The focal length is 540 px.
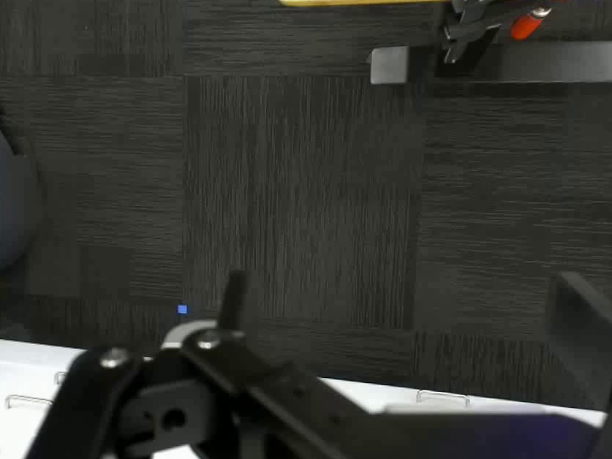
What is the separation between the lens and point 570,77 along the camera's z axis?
1194 millimetres

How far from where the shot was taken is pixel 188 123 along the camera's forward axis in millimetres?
1418

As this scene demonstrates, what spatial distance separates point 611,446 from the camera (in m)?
0.077

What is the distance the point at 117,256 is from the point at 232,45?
65.6 cm

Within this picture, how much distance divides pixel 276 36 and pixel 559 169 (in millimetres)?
748

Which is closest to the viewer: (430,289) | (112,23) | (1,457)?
(1,457)

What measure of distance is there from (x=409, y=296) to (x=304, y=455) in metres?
1.299

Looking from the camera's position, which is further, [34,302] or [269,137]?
[34,302]

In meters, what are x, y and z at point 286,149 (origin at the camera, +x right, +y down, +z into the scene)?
(-0.051, -0.204, 1.371)

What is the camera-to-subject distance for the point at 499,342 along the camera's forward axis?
1315mm

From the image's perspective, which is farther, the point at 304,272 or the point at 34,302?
the point at 34,302

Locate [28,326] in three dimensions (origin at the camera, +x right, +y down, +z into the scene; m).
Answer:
(-0.826, 0.289, 1.590)

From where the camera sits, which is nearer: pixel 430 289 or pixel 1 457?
pixel 1 457

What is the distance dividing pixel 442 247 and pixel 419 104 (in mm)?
352

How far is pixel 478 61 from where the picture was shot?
3.816 ft

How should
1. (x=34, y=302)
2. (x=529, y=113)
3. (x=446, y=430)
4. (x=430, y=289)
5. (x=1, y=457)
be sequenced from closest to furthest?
(x=446, y=430) < (x=1, y=457) < (x=529, y=113) < (x=430, y=289) < (x=34, y=302)

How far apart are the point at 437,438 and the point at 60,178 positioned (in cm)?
161.1

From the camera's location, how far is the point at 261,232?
4.625 ft

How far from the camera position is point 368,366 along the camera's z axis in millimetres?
1386

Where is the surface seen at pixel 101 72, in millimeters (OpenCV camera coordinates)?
(-554, -424, 1452)

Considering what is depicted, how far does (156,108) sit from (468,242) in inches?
34.50

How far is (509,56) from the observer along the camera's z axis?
3.991 feet

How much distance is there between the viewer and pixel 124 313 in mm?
1518
